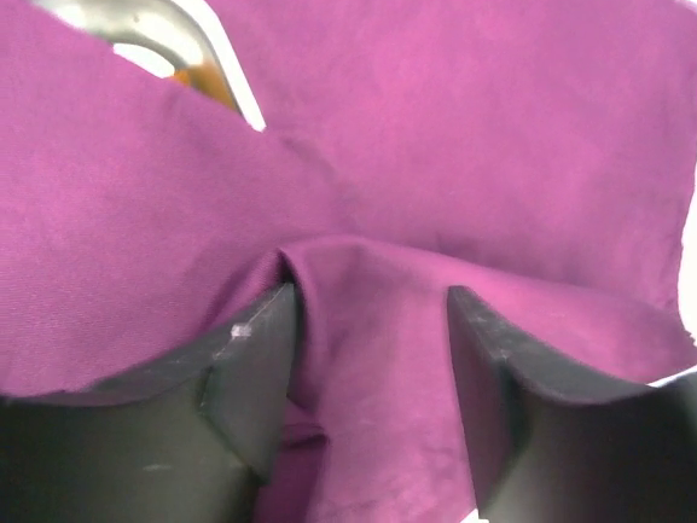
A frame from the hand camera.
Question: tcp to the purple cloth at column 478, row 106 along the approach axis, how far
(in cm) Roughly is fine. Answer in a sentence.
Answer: For the fingertips to be even with the purple cloth at column 478, row 106, the arm must advance 14 cm.

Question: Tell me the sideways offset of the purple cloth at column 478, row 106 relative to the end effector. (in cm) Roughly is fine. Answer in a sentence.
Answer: The lateral move that lines the hand up with the purple cloth at column 478, row 106 is 6 cm right.

